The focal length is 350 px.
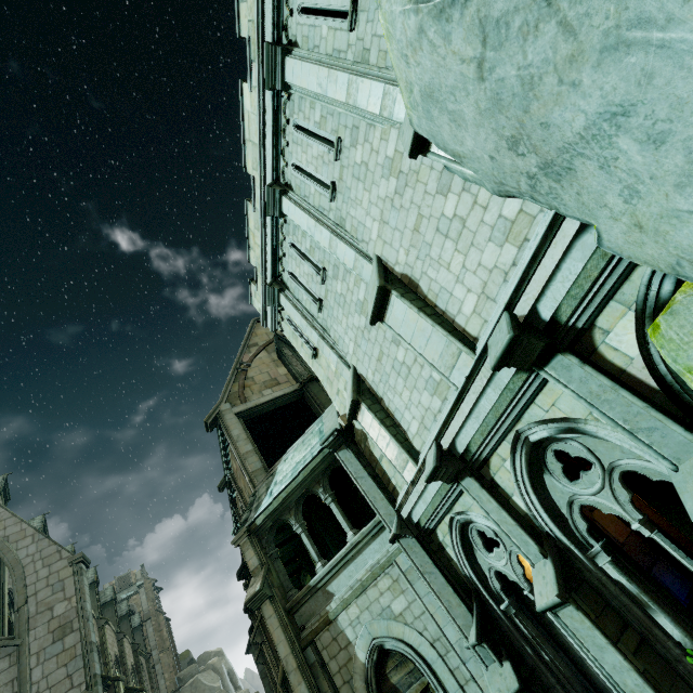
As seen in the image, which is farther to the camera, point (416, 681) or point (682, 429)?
point (416, 681)

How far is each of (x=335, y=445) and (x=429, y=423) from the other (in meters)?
3.85

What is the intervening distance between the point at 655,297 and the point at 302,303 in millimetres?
9428

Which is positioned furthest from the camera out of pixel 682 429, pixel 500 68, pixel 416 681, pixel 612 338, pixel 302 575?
pixel 302 575

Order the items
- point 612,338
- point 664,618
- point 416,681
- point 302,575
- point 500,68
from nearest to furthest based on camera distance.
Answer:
point 500,68, point 612,338, point 664,618, point 416,681, point 302,575

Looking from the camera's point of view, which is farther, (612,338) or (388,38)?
(612,338)

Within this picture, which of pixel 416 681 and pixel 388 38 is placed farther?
pixel 416 681

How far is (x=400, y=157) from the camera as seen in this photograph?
20.9 ft

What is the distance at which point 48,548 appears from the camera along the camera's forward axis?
49.1 ft

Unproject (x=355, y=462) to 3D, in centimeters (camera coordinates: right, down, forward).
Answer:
(27, 338, 1005)

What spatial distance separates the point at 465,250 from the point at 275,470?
10.6 metres

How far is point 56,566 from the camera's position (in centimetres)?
1452

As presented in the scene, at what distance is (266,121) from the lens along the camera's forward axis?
388 inches

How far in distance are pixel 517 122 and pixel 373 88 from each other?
4153 millimetres

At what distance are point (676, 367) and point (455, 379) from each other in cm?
299

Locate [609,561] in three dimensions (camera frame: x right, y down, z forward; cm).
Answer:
(404, 331, 533)

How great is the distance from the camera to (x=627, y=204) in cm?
309

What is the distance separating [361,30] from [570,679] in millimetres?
12979

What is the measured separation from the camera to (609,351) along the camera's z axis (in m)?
4.30

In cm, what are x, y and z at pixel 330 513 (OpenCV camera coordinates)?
(-69, 731, 1514)

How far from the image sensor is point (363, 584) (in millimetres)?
9258

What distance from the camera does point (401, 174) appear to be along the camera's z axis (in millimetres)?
6449

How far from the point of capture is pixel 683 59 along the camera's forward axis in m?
2.16
